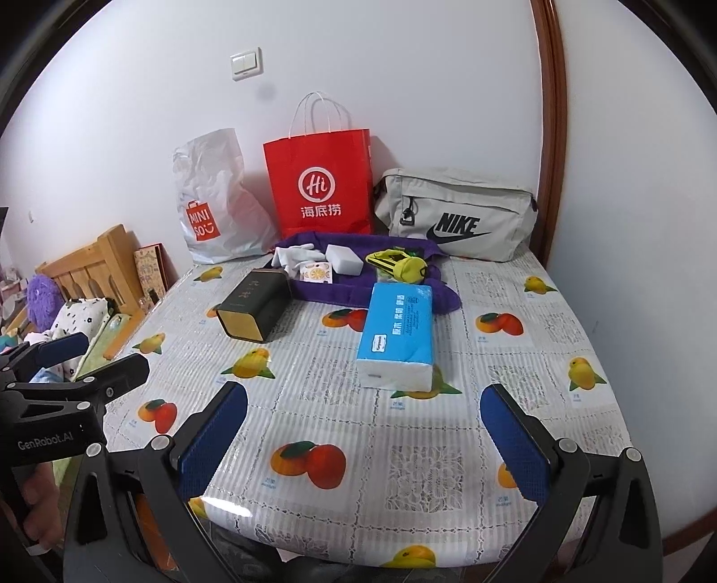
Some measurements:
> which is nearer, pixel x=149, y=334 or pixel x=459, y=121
pixel x=149, y=334
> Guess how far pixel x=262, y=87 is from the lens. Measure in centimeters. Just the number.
51.7
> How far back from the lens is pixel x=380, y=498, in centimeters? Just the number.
22.3
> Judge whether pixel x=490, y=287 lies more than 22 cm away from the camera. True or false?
True.
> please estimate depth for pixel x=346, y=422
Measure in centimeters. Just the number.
29.9
